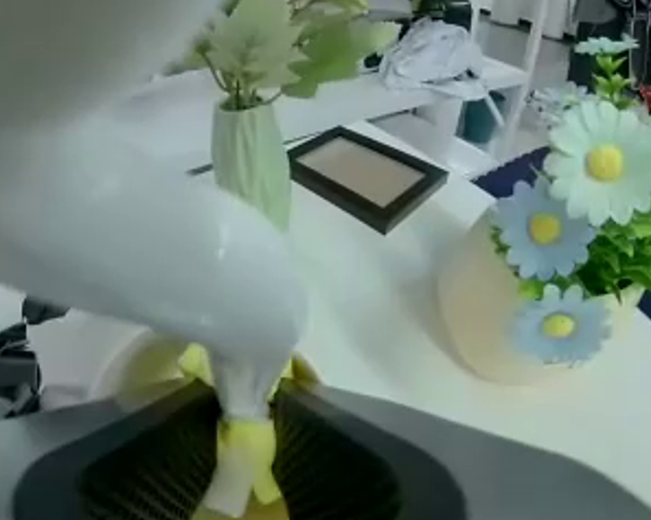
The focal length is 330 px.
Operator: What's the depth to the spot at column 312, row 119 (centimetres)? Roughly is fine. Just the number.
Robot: 72
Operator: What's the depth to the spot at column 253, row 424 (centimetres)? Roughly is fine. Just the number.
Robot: 10
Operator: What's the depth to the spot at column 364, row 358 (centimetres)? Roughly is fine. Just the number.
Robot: 21
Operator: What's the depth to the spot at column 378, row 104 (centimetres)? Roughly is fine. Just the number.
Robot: 83
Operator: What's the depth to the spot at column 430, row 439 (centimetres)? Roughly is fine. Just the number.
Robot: 8
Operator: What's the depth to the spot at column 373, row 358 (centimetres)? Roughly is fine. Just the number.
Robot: 21
